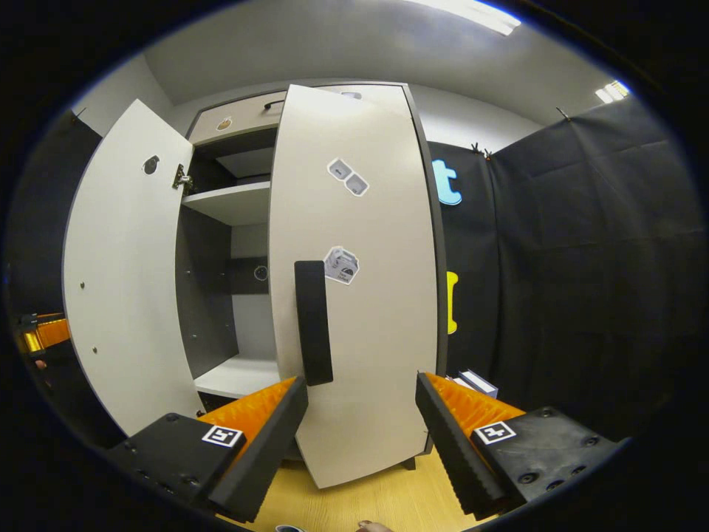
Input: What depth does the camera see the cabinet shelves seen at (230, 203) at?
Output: The camera is 44.3cm from the cabinet shelves seen at (230, 203).
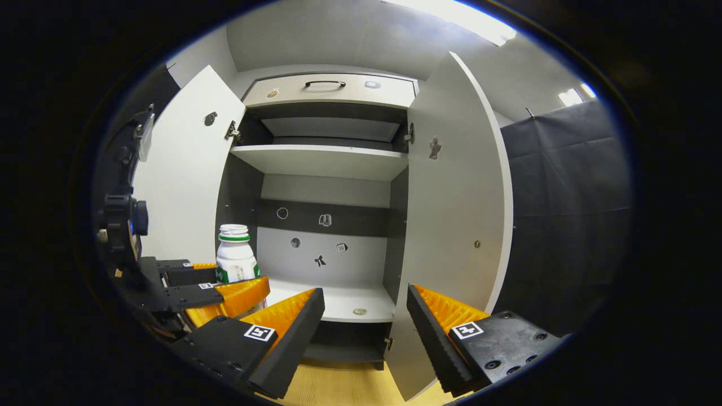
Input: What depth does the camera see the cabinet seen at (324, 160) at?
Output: The camera is 46.1cm from the cabinet seen at (324, 160).
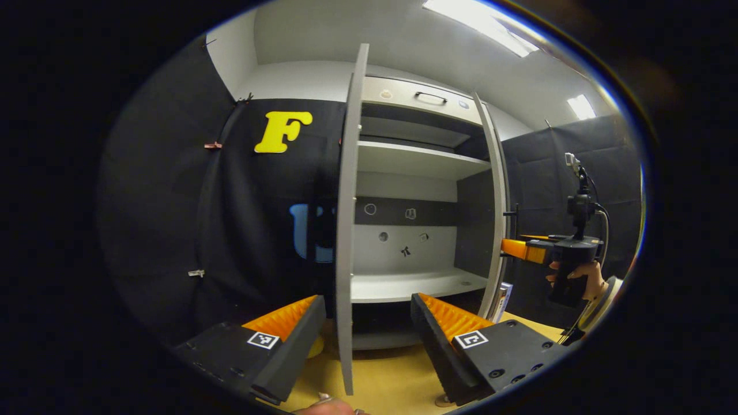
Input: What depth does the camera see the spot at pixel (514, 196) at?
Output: The camera is 117.6cm from the spot at pixel (514, 196).
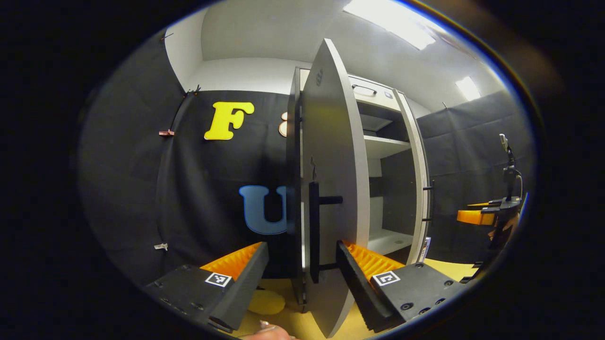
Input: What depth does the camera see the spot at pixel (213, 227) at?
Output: The camera is 68.8cm from the spot at pixel (213, 227).
